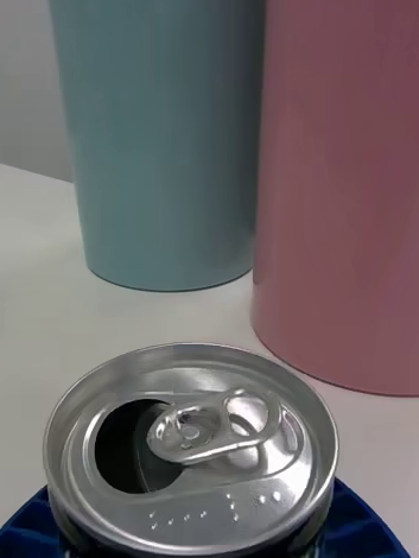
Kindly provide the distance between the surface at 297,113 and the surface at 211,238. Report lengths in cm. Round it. roughly 13 cm
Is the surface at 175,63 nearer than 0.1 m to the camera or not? No
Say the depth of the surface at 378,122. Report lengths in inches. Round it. Maybe 8 in.
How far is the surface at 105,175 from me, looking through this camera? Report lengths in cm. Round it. 32 cm.
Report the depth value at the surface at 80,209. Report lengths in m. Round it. Estimated at 0.36 m.
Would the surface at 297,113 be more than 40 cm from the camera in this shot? No
